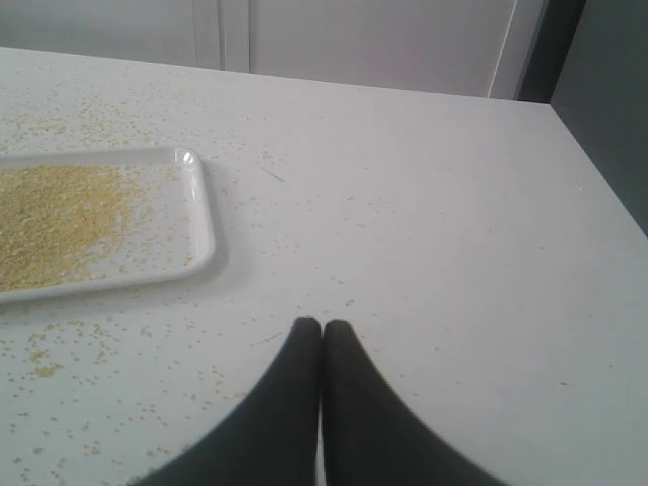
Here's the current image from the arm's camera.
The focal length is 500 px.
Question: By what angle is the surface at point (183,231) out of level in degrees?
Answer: 1

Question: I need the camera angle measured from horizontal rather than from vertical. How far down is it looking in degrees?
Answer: 39

